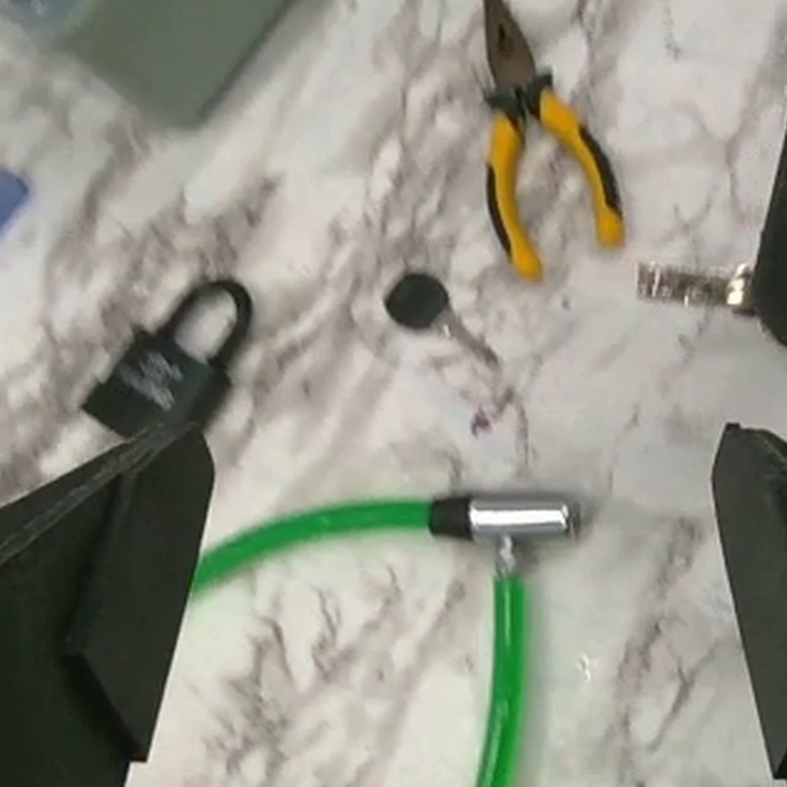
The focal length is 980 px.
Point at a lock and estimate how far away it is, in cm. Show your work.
Position in the image: (160, 387)
Endpoints: (139, 330), (225, 397)
Span in pixels = sqrt((225 - 139)^2 + (397 - 330)^2) = 109 px
Physical span ≈ 5.2 cm
Depth = focal length * physical span / span in pixels = 980 * 5.2 / 109 = 46.8 cm
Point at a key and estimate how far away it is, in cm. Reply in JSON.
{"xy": [414, 302], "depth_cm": 43.9}
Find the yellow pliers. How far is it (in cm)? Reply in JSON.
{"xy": [521, 95], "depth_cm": 45.6}
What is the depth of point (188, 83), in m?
0.49
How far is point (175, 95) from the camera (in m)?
0.49
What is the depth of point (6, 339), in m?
0.50
